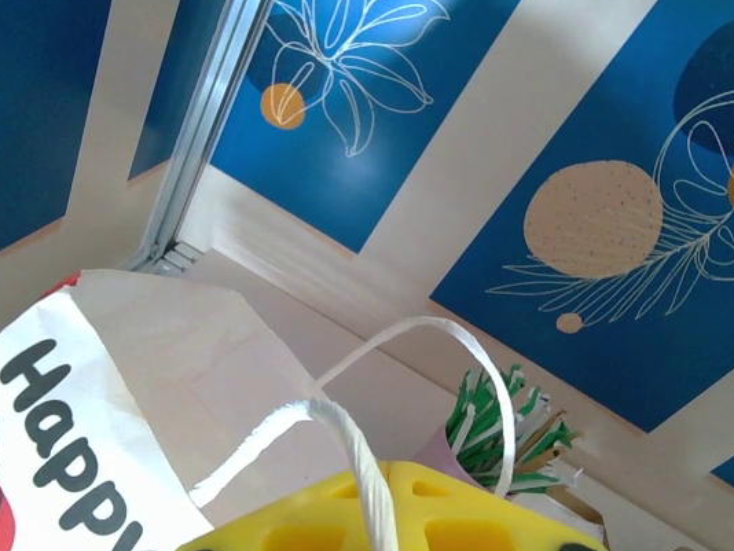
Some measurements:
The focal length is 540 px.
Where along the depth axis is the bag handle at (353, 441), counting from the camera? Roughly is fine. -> 7 centimetres
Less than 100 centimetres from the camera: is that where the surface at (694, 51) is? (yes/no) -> yes
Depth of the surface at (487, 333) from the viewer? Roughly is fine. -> 81 centimetres
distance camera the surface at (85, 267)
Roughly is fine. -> 68 centimetres
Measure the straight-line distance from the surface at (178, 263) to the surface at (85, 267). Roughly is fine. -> 15 centimetres
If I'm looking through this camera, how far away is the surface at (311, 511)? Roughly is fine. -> 7 centimetres
